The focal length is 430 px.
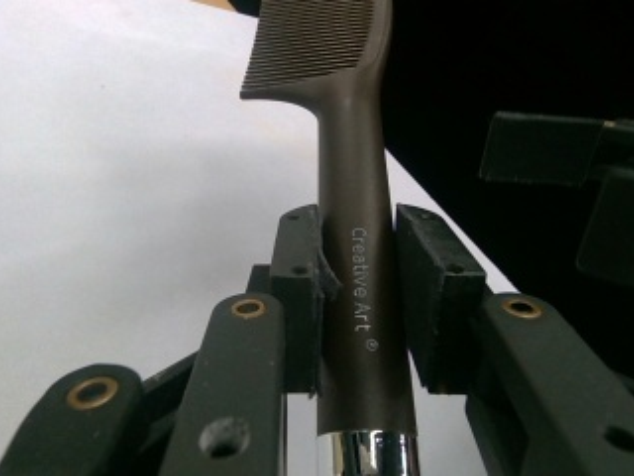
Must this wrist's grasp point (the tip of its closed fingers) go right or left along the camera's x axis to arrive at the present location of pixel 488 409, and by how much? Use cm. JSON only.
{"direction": "right", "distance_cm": 2.0}

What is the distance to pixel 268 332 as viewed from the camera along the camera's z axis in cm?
6.5

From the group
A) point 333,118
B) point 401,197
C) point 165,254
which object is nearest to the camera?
point 333,118

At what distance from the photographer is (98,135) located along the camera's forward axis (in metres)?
0.20

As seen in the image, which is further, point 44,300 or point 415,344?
point 44,300

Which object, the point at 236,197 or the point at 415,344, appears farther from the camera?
the point at 236,197

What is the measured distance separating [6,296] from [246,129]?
0.590ft

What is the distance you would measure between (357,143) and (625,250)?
0.06 metres

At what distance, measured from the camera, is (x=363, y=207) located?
9.5 cm

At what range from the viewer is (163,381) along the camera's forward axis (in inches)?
2.65

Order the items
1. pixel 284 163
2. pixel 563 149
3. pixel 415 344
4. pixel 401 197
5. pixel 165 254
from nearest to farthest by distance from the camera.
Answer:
pixel 415 344, pixel 563 149, pixel 165 254, pixel 284 163, pixel 401 197

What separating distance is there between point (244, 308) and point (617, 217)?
7.7 centimetres

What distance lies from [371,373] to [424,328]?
0.044 feet

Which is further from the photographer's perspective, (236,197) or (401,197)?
(401,197)

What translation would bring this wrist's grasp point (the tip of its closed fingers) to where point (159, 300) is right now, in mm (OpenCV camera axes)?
(-70, 22, 54)

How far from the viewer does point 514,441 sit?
65 millimetres

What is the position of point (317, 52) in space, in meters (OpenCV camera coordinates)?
(0.000, -0.062, 0.143)

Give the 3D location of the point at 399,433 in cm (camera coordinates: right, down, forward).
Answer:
(1.5, 3.6, 7.8)

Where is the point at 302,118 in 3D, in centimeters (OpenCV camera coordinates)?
(-1.2, -9.5, 34.1)

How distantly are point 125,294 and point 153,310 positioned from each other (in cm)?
1.2

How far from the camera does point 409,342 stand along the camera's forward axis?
0.09 metres

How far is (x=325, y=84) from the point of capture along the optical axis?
0.408 ft

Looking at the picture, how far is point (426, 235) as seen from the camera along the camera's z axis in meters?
0.09

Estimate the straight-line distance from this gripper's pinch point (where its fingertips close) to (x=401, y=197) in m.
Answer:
0.25

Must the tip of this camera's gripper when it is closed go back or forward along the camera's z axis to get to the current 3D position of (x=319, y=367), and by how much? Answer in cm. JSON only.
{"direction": "back", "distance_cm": 2.5}

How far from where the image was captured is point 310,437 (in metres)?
0.17

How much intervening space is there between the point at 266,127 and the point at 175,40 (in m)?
0.09
